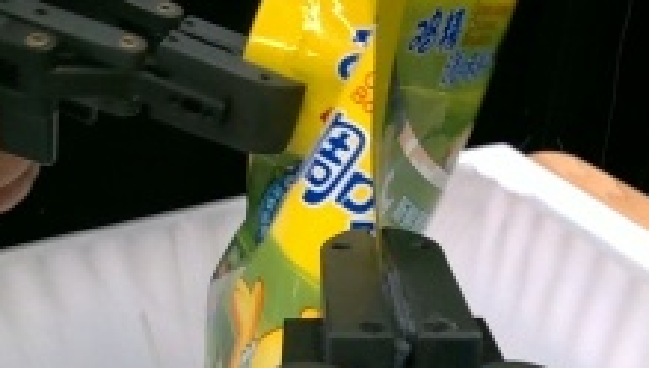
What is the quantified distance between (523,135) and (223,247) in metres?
1.268

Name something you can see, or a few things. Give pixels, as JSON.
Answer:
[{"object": "pouch", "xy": [392, 72]}]

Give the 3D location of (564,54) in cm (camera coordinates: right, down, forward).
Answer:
(46.8, -24.9, 127.8)

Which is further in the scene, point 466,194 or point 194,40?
point 466,194

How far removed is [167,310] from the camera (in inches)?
9.25

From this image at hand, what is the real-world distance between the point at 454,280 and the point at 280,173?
0.094m

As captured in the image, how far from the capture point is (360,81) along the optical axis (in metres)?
0.163

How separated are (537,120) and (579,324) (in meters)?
1.226

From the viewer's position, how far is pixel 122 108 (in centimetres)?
17.7

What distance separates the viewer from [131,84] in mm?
171

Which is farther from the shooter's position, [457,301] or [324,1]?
[324,1]

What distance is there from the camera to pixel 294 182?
6.44 inches

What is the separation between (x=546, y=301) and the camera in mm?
235

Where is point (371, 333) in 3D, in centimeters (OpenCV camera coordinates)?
(0.6, 1.9, 7.9)

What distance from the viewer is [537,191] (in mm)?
433

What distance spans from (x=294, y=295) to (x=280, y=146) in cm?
4.8

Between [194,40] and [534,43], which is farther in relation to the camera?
[534,43]

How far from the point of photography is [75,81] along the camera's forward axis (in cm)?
16.7
